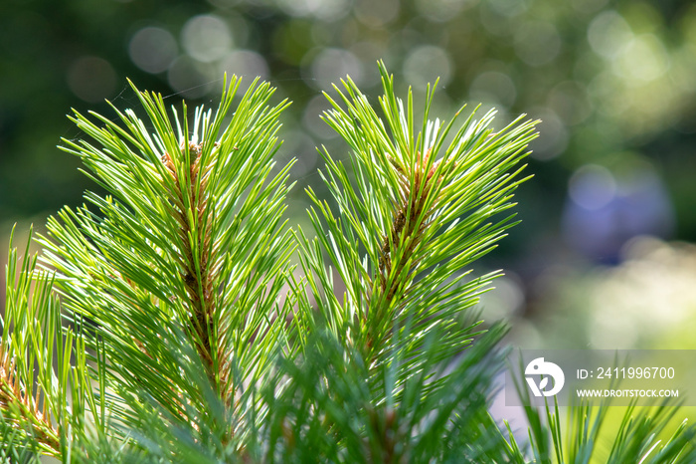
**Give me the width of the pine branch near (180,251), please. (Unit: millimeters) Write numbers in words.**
One hundred forty-six millimetres

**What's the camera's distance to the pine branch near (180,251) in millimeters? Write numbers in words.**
Four hundred fifty-five millimetres

